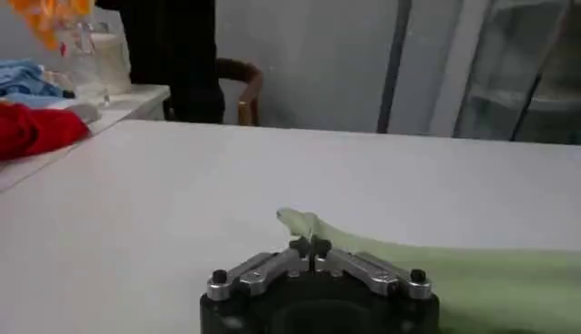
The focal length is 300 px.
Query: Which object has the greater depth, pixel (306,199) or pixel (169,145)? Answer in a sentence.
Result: Pixel (169,145) is farther.
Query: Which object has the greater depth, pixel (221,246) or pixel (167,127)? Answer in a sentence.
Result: Pixel (167,127) is farther.
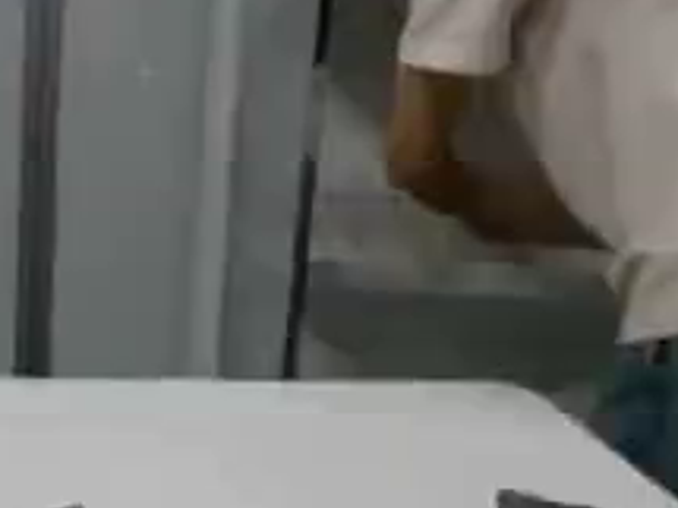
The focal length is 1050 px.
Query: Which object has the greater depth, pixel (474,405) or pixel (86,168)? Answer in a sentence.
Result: Pixel (86,168) is farther.
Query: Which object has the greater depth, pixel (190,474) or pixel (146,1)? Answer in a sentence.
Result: Pixel (146,1) is farther.
